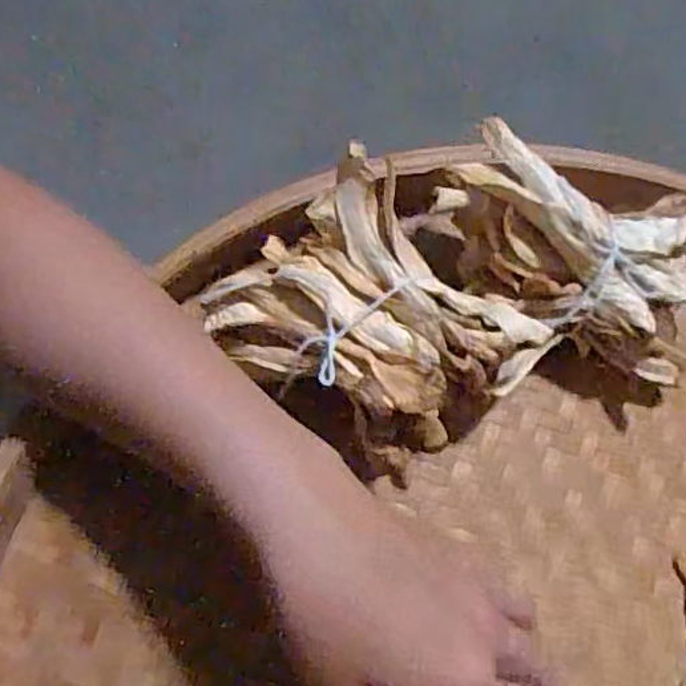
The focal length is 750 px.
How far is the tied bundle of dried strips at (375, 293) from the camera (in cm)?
36.7
